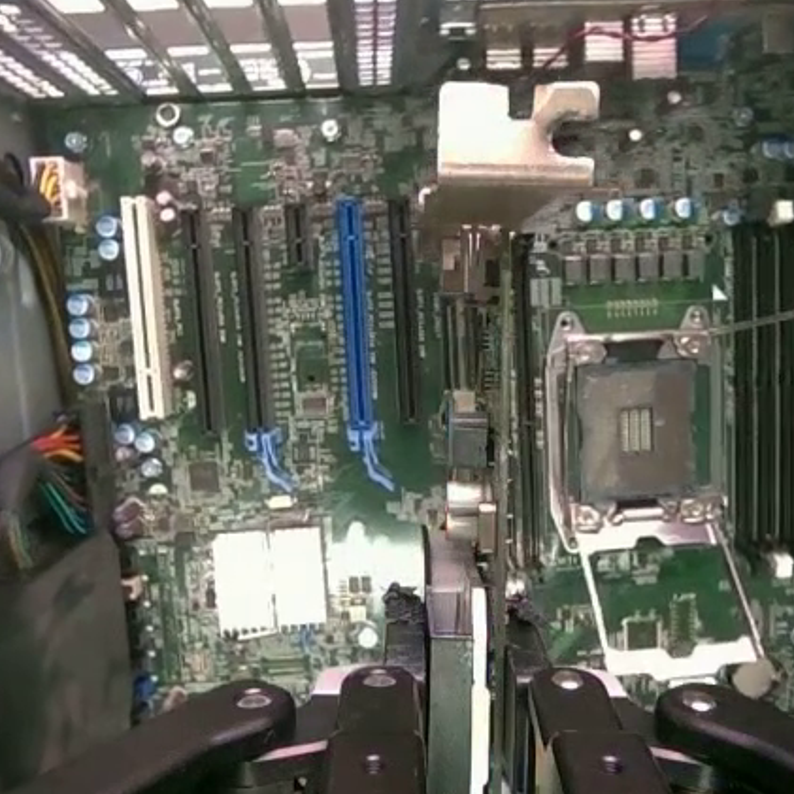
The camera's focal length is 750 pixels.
1. To drag the square CPU socket seen at <634, 410> toward the centre of the photo, which way should it be pulled, right or left?
Left
2. Suppose the picture is rotated 270 degrees counterclockwise. Is the green motherboard seen at <272, 513> then in the bottom or top half?
Top
3. Poking the green motherboard seen at <272, 513> so it moves toward the image's vertical centre line: left or right side?
Left
4. To tow the square CPU socket seen at <634, 410> closer to the centre of the photo, which side of it should the rope be tied to, left or right?
Left
